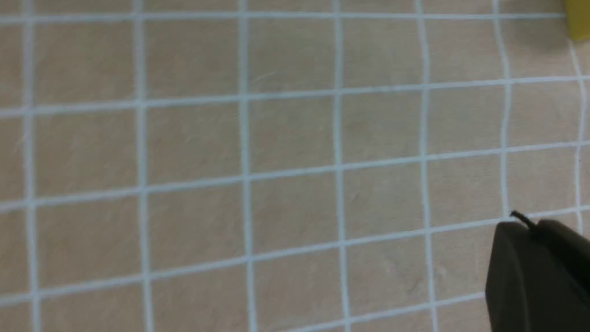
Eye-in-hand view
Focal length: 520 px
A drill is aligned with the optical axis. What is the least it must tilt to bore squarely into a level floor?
11°.
